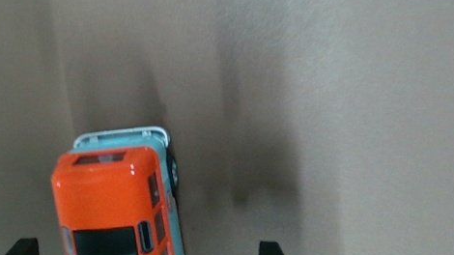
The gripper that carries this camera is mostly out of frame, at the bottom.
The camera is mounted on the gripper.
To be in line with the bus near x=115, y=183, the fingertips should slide 1.4 centimetres to the left.
